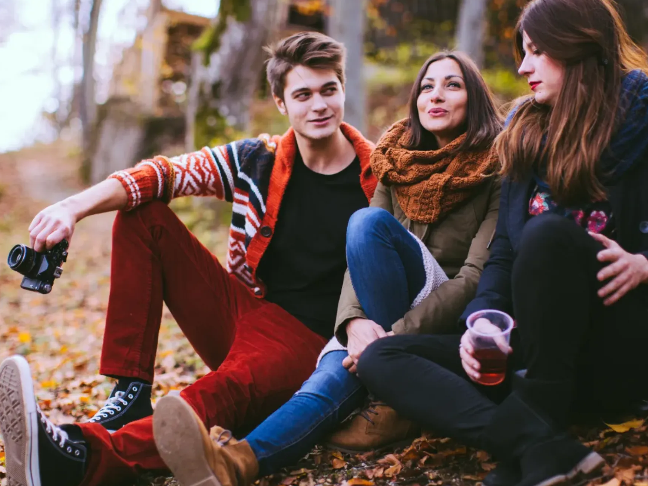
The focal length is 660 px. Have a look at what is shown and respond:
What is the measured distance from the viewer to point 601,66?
2209 millimetres

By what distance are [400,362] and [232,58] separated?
700 centimetres

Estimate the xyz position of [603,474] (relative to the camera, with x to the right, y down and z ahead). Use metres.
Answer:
(0.81, 0.67, 1.89)

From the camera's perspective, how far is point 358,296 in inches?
101

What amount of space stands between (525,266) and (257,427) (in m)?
1.08

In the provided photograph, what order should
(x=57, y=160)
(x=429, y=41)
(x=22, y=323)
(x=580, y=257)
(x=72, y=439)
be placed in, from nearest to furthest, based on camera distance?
1. (x=580, y=257)
2. (x=72, y=439)
3. (x=22, y=323)
4. (x=429, y=41)
5. (x=57, y=160)

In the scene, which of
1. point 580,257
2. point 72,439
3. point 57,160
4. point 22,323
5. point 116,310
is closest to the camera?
point 580,257

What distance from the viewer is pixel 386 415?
8.25ft

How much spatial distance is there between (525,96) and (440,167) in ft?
1.42

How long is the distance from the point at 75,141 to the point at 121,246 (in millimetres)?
22373

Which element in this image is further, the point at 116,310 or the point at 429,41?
the point at 429,41

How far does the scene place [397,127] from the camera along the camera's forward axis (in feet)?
9.71

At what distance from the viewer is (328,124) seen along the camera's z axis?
3079mm

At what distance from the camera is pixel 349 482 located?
7.55 ft

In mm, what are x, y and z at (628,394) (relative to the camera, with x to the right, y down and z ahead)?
(1003, 499, 2149)

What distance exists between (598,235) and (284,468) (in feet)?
4.61

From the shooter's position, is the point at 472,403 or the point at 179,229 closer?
the point at 472,403

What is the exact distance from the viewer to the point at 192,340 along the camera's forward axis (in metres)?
3.08

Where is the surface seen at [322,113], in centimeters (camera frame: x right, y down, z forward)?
(-1, -60, 308)

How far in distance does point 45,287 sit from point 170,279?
1.73 feet

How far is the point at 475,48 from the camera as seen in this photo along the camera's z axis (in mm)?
9212

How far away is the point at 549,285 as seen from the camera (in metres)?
1.87

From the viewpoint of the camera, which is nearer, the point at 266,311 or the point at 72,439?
the point at 72,439
